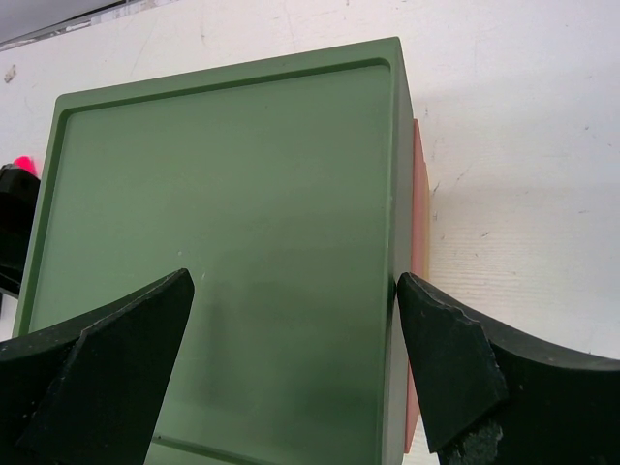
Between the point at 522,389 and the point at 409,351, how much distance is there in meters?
0.071

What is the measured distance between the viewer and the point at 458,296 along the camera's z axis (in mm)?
335

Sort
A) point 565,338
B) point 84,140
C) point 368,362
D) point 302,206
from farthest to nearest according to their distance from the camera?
point 565,338 → point 84,140 → point 302,206 → point 368,362

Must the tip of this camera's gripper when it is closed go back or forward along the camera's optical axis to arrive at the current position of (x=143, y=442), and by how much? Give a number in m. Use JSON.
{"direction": "back", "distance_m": 0.041}

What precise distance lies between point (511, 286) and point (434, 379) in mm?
253

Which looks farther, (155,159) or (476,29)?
(476,29)

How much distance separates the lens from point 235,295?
16.5 cm

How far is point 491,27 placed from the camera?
1.204 feet

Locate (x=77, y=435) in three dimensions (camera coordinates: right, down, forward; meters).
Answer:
(-0.048, 0.041, 0.078)

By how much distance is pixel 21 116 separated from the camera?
0.596 meters

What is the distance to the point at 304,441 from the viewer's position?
0.467 feet

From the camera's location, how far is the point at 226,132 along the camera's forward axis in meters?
0.181

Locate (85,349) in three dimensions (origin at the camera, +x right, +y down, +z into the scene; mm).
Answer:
(-48, 24, 80)

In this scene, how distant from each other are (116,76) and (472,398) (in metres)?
0.611

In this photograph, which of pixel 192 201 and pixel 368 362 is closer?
pixel 368 362

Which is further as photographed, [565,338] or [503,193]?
[503,193]

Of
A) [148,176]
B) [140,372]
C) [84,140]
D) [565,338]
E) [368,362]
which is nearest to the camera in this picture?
[140,372]

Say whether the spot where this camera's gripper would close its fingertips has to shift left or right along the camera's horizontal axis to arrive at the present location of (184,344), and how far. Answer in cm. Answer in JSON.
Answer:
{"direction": "left", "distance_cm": 5.0}

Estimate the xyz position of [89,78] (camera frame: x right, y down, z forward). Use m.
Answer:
(-0.327, -0.236, 0.556)

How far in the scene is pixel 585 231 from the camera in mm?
312

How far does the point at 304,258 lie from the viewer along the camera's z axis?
157mm

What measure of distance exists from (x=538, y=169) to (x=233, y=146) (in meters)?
0.283

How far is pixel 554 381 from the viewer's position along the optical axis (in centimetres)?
5.6

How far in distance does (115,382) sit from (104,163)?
0.150 m

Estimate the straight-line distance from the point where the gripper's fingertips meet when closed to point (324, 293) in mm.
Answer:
13

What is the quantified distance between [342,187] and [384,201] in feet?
0.061

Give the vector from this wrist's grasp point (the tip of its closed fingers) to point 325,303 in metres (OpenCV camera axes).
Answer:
(0.012, 0.009, 0.001)
